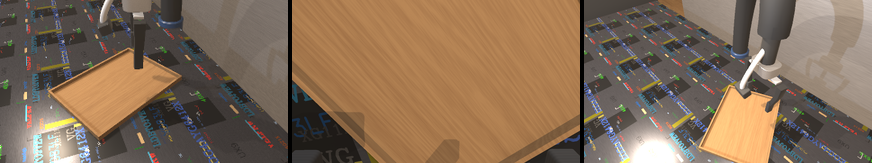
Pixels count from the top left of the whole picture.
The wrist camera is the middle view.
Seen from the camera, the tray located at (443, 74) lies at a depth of 15.3 cm.
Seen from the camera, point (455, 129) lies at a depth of 16.7 cm.
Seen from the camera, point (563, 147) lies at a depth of 17.3 cm.
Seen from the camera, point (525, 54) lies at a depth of 14.6 cm.
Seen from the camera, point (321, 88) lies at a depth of 15.9 cm.
